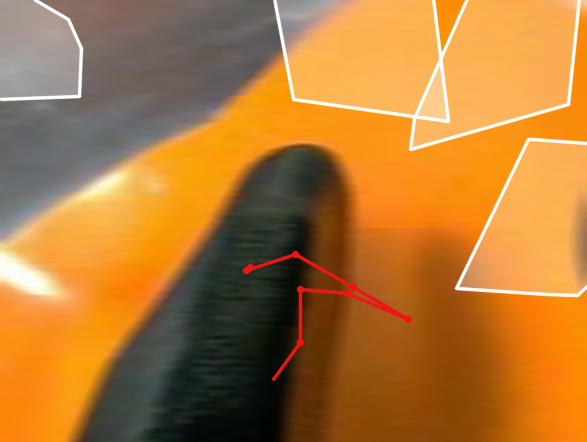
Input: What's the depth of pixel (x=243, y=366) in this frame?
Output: Estimated at 6.4 cm.
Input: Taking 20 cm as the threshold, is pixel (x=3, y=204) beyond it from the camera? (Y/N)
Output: Y
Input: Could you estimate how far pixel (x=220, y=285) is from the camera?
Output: Close to 7.0 cm.
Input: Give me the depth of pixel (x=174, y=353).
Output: I'd say 6.5 cm.
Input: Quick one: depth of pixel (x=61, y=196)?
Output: Roughly 35.9 cm from the viewpoint.
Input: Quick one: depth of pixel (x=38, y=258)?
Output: That's 33.3 cm.
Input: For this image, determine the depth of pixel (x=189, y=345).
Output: 6.5 cm, roughly.
